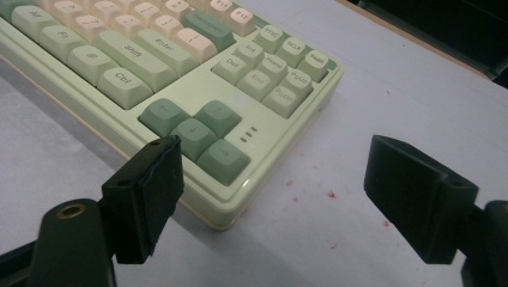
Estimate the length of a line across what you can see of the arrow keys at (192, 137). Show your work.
True size: about 1.7 cm
Endpoints: (179, 124), (204, 149)
Size in pixels = sqrt((204 - 179)^2 + (149 - 124)^2) = 35 px
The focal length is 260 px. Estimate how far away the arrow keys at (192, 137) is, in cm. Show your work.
Distance = focal length * true size / size in pixels = 260 * 1.7 / 35 = 12.6 cm
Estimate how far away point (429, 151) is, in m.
0.220
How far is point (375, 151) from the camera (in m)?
0.094
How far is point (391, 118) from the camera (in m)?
0.232
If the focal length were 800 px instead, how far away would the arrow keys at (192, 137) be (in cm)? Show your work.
Distance = focal length * true size / size in pixels = 800 * 1.7 / 35 = 38.9 cm
